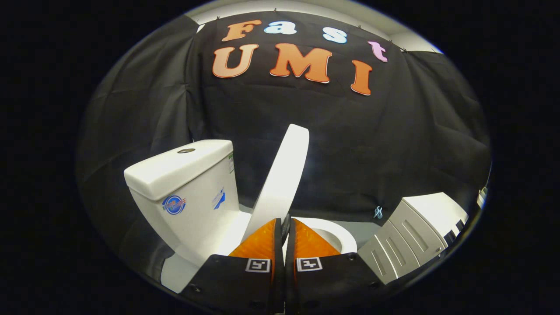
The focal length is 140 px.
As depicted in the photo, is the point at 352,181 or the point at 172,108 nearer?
the point at 172,108

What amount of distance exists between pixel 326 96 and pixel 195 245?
1152 millimetres

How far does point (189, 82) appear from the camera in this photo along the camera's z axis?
78.9 centimetres

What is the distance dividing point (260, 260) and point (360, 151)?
1.17m

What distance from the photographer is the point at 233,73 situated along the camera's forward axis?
32.54 inches

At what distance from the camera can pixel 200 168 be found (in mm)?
306

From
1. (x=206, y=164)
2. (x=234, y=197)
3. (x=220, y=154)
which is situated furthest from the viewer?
(x=234, y=197)

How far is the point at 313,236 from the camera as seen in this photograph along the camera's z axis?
0.10 metres

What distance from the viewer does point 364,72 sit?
75.4 centimetres

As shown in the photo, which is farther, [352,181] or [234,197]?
[352,181]

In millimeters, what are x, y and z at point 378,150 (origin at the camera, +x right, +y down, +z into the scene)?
(804, -91, 999)

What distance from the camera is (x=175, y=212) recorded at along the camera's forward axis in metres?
0.21

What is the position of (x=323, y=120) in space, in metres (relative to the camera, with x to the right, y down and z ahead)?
(0.287, -0.330, 0.962)

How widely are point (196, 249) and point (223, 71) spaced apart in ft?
4.10

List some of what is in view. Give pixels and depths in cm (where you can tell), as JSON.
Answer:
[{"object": "white toilet", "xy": [192, 192], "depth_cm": 27.7}, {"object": "white cabinet", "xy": [411, 236]}, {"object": "floor", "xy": [366, 231], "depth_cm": 113.7}]

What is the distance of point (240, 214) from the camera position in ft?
2.10

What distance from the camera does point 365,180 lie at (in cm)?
112.4

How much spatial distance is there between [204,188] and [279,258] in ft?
1.10
